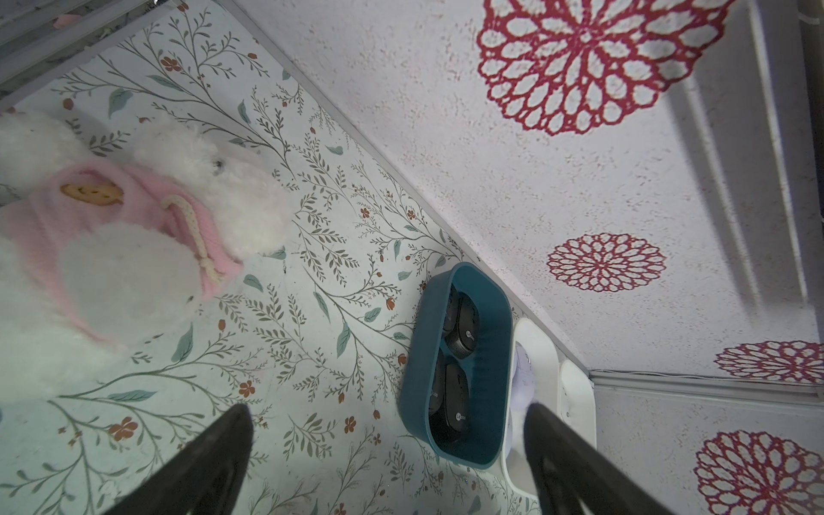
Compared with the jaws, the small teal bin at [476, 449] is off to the right.
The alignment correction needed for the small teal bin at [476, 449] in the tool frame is 11.8cm to the right and 31.9cm down.
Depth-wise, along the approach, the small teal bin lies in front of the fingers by 18.0cm.
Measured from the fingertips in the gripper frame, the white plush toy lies 11.2cm to the left, 3.9cm up and 4.7cm forward.
